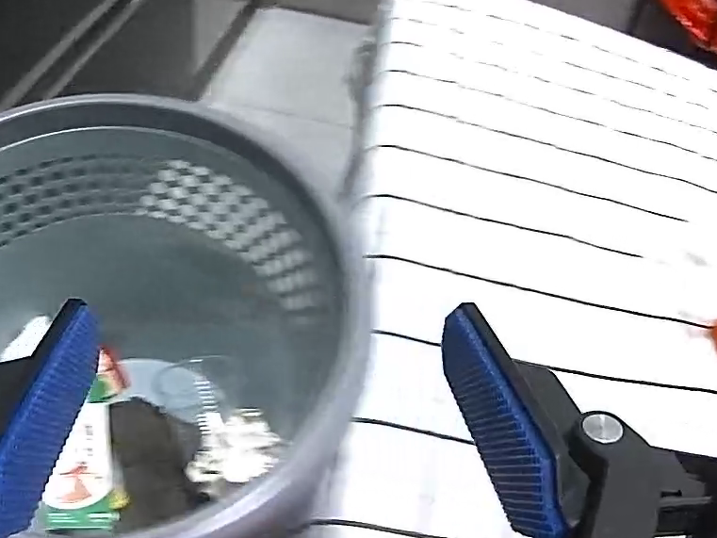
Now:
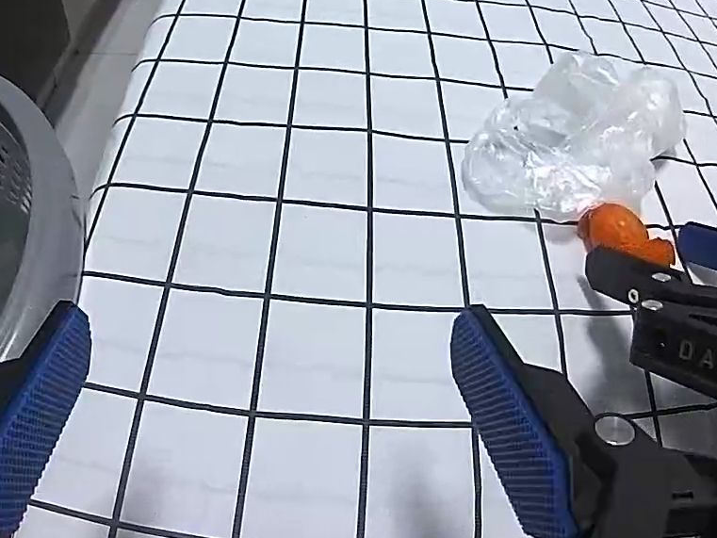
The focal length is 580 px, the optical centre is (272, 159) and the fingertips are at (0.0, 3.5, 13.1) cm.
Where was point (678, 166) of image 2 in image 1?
out of view
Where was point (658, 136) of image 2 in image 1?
out of view
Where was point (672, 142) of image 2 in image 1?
out of view
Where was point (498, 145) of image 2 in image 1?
[661, 262]
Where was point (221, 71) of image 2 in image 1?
[448, 166]
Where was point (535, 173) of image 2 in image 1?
[686, 287]
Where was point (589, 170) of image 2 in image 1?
out of view
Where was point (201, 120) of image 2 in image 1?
[439, 208]
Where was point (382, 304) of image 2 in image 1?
[584, 372]
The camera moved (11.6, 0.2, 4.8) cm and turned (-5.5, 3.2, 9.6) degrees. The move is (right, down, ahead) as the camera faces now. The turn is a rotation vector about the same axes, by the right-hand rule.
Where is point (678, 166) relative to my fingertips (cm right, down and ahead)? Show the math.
Same point in image 1: out of view, so can't triangulate
Depth ≈ 26.3 cm
Right of the camera ≈ 22.5 cm
Down from the camera ≈ 0.4 cm
From the fingertips = (right, down, depth) − fingertips = (22.5, 0.4, 26.3) − (0.0, 3.5, 13.1) = (22.5, -3.1, 13.2) cm
Is that point where the fingertips would close? no
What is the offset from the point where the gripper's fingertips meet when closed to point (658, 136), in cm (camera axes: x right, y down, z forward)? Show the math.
Same point in image 1: out of view, so can't triangulate
Depth ≈ 24.4 cm
Right of the camera ≈ 19.3 cm
Down from the camera ≈ -1.2 cm
From the fingertips = (right, down, depth) − fingertips = (19.3, -1.2, 24.4) − (0.0, 3.5, 13.1) = (19.3, -4.7, 11.3) cm
Is that point where the fingertips would close? no
